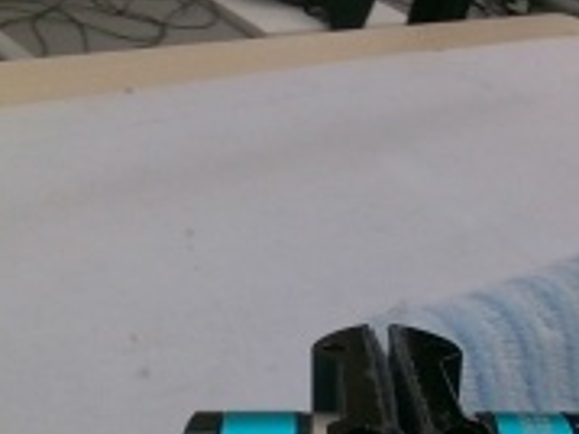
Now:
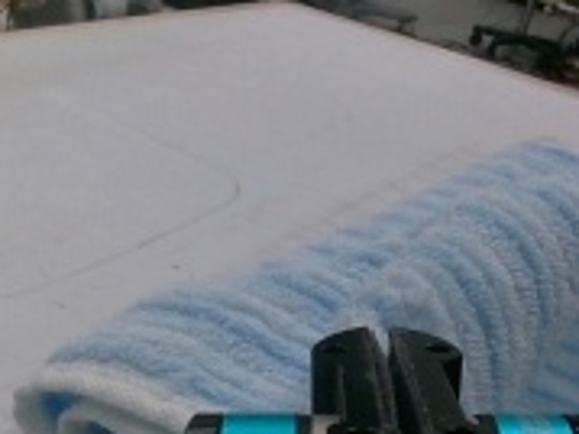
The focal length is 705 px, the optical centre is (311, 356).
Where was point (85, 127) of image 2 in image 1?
[451, 237]
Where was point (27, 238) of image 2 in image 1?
out of view
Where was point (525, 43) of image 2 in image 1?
out of view
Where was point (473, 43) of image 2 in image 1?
out of view
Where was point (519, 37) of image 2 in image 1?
out of view
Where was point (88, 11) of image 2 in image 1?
out of view
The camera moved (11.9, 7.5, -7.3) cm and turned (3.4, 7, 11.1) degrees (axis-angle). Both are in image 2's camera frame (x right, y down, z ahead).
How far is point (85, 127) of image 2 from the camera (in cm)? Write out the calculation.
In image 1: (451, 237)
Lens distortion: small
With the camera's turn undone = (451, 237) rotated by (-3.4, -7, -11.1) degrees = (342, 265)
Shift in x = 342 - 85 = 257 px
Pixels from centre = 342 - 311 = 31 px
Depth = (focal length * move right - pixels from centre * move ahead) / shift = (705 * 11.9 - 31 * (-7.3)) / 257 = (8389.5 - (-226.3)) / 257 = 8615.8 / 257 = 33.5 cm
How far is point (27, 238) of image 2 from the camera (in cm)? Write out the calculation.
In image 1: out of view, so can't triangulate
Depth by eye ~ 24.7 cm
